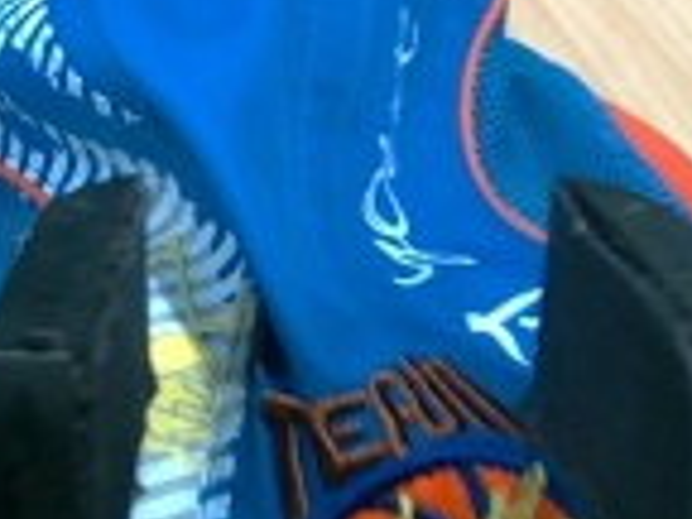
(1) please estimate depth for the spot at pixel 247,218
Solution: approx. 12.0 centimetres
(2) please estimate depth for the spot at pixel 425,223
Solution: approx. 15.6 centimetres
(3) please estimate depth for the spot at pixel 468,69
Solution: approx. 18.2 centimetres
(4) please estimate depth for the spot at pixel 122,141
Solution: approx. 13.4 centimetres
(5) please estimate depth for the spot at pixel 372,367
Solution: approx. 10.8 centimetres
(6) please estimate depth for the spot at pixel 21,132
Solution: approx. 15.0 centimetres
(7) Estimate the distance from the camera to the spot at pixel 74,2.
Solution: approx. 13.0 centimetres
